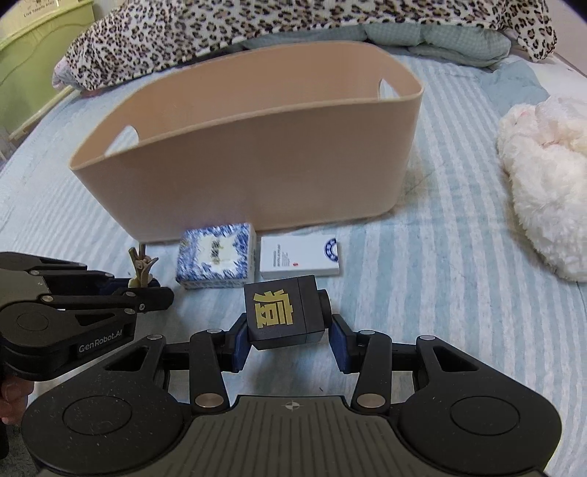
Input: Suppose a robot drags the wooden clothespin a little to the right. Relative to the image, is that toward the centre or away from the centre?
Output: toward the centre
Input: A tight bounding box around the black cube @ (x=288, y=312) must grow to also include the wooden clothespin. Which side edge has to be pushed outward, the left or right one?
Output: left
